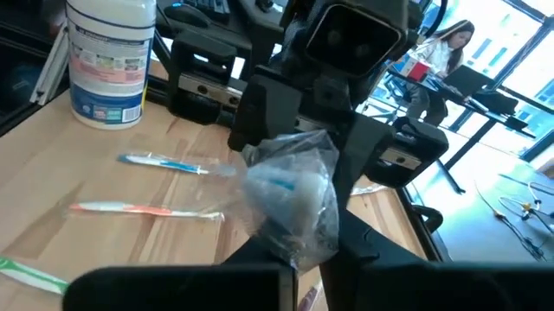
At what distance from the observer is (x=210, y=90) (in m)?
0.171

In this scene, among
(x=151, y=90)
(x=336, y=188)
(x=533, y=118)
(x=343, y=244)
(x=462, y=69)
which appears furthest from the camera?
(x=533, y=118)

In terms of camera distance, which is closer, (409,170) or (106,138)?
(409,170)

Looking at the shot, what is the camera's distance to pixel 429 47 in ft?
8.154

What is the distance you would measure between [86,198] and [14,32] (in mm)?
411

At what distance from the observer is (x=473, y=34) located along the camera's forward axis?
242.3 cm

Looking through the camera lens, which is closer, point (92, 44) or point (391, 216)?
point (92, 44)

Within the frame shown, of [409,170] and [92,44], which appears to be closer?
[409,170]

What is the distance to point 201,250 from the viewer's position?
1.222 feet

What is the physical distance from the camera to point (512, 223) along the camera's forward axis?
9.153 feet

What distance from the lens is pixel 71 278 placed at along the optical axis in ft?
0.951

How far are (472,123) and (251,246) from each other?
415.8 cm

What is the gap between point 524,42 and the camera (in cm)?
336.1

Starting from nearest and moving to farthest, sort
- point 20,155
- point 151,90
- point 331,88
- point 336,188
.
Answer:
point 336,188
point 331,88
point 20,155
point 151,90

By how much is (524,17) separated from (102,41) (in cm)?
442.3

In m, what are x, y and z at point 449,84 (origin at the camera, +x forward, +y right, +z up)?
(2.397, 1.439, 0.613)

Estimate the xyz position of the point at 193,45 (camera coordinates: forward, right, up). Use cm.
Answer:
(15.1, -4.8, 5.9)

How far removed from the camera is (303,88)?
17.5 centimetres

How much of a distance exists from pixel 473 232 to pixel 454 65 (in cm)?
148.9

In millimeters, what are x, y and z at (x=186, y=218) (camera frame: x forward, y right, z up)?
(398, -137, -91)

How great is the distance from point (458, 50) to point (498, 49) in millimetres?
1446

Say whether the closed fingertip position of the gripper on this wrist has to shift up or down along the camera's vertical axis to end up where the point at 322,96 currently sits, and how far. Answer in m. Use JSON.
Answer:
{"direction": "up", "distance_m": 0.056}

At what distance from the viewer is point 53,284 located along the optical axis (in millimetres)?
273

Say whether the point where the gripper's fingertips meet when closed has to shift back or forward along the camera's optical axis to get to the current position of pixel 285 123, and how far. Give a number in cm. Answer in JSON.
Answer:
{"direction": "forward", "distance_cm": 4.1}

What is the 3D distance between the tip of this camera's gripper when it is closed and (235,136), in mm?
81

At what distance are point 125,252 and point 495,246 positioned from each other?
2.958 meters

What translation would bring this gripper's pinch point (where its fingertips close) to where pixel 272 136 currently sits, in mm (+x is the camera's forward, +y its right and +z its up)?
(37, -16, 28)
